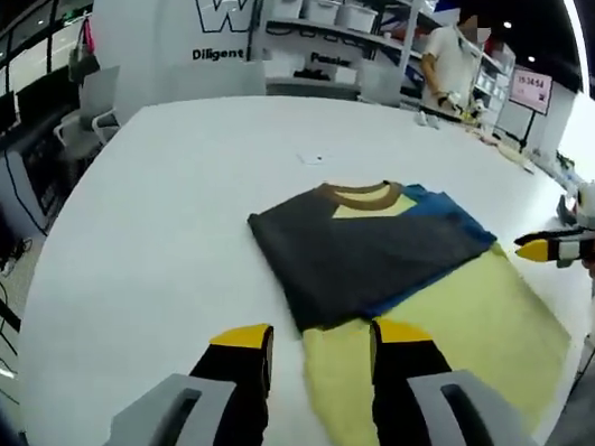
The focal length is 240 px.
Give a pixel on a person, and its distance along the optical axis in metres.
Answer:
[444,61], 1.012 metres

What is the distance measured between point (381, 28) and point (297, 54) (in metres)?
1.228

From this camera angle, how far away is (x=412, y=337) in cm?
7.8

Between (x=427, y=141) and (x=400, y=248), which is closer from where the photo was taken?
(x=400, y=248)

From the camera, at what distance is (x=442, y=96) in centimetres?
111.8

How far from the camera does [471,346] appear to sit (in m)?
0.169

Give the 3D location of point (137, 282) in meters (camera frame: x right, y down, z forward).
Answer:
(-0.163, 0.061, 0.195)

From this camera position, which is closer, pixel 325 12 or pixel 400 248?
pixel 400 248

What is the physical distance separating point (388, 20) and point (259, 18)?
1.668 m

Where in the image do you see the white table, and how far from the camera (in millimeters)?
(141,240), 237 millimeters

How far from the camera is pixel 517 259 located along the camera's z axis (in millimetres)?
271

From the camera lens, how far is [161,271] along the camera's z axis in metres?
0.211

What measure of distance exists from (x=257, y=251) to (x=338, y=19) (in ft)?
7.648

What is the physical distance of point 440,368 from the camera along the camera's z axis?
0.057 meters

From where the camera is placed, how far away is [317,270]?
0.223 m

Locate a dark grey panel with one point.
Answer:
[365,245]

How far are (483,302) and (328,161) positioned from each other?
1.140 ft

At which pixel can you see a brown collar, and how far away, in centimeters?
(356,191), 35.3 centimeters

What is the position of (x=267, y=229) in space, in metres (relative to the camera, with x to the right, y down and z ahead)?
(-0.034, 0.007, 0.263)

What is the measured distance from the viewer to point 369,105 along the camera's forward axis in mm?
963

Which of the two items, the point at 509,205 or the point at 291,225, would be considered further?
the point at 509,205
